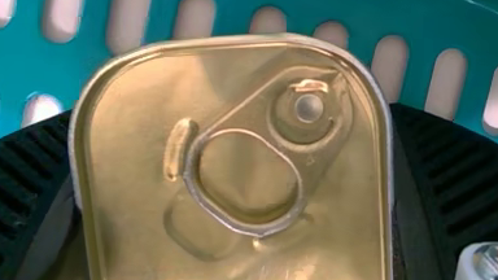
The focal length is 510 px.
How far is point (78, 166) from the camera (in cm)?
9.4
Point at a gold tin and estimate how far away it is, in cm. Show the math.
Position in the image: (230, 157)
Edge pixels: (83, 213), (388, 212)
Size in the image = sqrt((388 - 83)**2 + (213 - 212)**2) = 305 px
Physical size ~ 5.8 cm
Distance from the camera = focal length * physical size / size in the image = 510 * 5.8 / 305 = 9.7 cm
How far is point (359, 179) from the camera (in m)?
0.097
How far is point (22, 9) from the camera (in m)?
0.137
